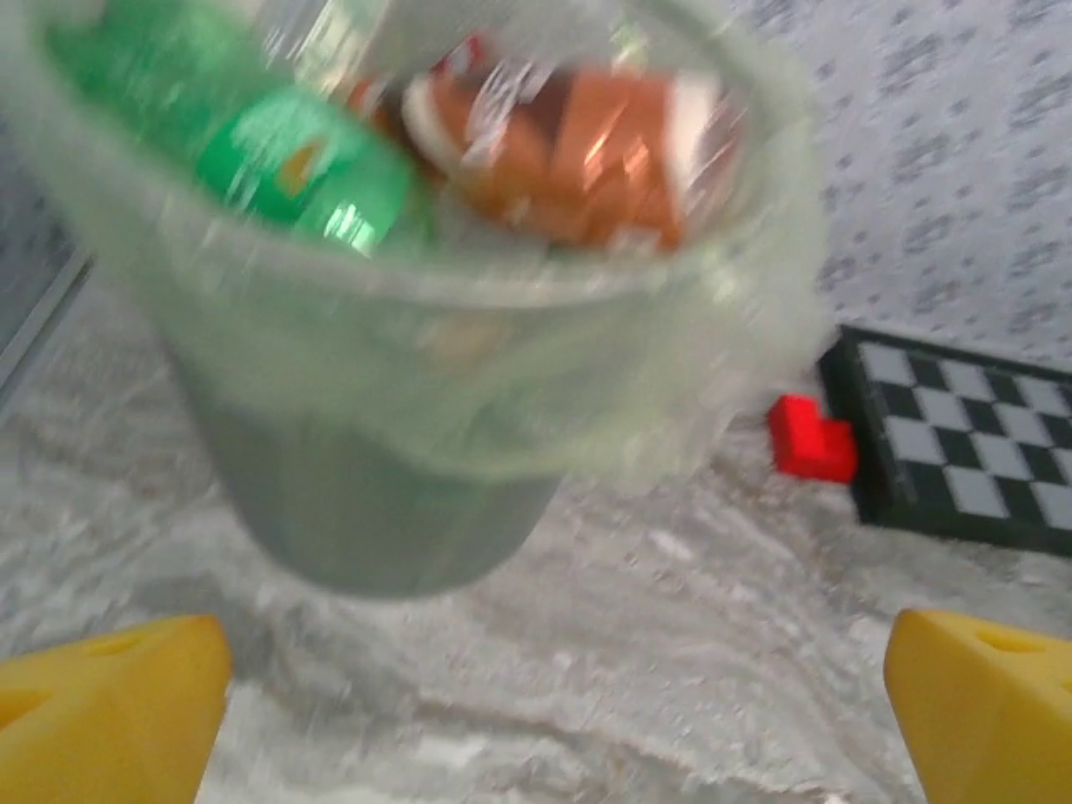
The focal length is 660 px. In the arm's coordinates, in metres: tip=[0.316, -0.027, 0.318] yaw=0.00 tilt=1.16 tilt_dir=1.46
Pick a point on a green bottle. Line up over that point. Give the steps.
Green bottle: at (176, 67)
Where the gripper would land: below the picture
Gap right in the picture ~ -0.109 m
Gap up in the picture ~ 0.162 m
Picture right, in the arm's axes = (cos(yaw), sin(yaw)) = (cos(0.00), sin(0.00)) = (1.000, 0.000)
Picture up, in the arm's axes = (-sin(yaw), cos(yaw)) = (0.000, 1.000)
Move = gap right * picture right + gap up * picture up = -0.109 * (1.000, 0.000) + 0.162 * (0.000, 1.000) = (-0.109, 0.162) m
Goal = tip + move = (0.316, -0.027) + (-0.109, 0.162) = (0.207, 0.135) m
Distance to move = sqrt((-0.109)**2 + 0.162**2) = 0.195 m
Already lined up (within 0.02 m)? 0.195 >= 0.02, so no
